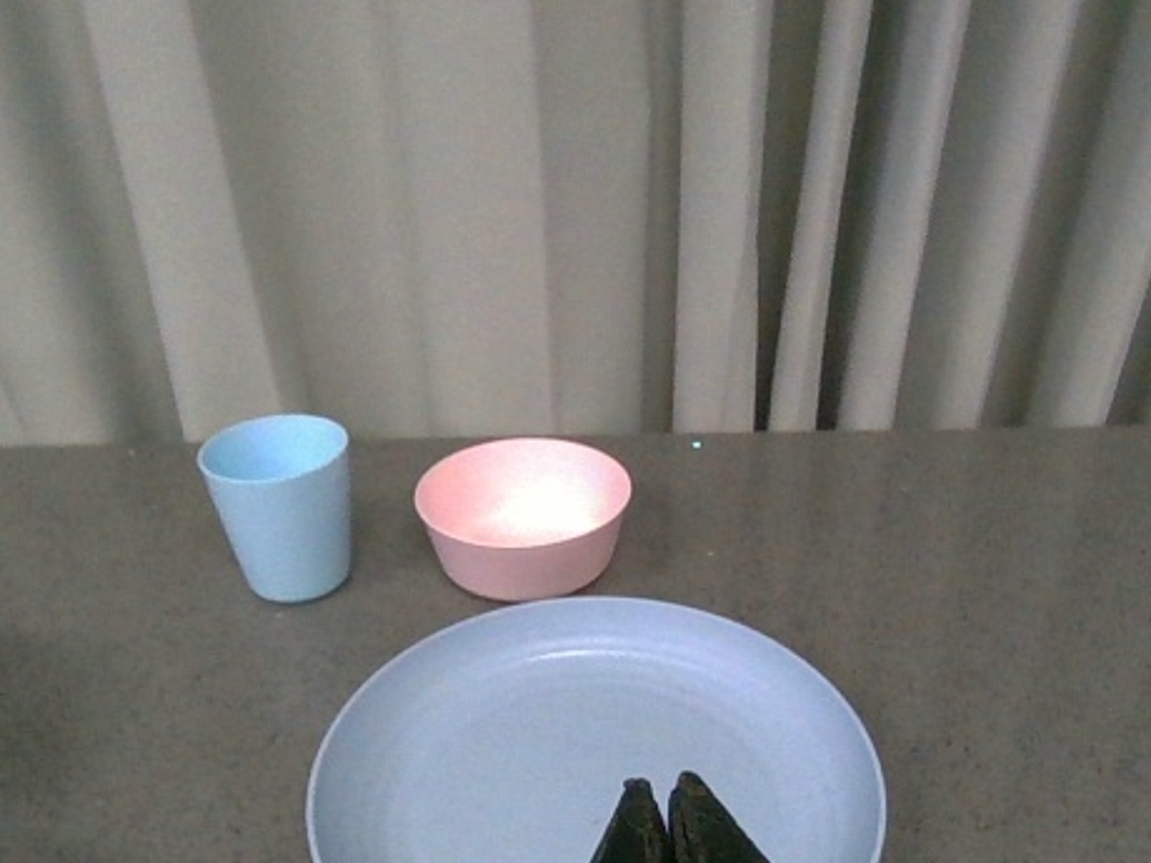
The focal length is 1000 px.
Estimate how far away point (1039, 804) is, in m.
0.41
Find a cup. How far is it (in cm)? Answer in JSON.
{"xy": [271, 524], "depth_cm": 49.7}
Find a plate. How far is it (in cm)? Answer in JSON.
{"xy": [471, 769], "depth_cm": 42.0}
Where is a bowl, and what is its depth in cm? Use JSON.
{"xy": [521, 516], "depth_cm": 58.6}
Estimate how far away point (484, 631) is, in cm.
46.6
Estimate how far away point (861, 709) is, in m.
0.46
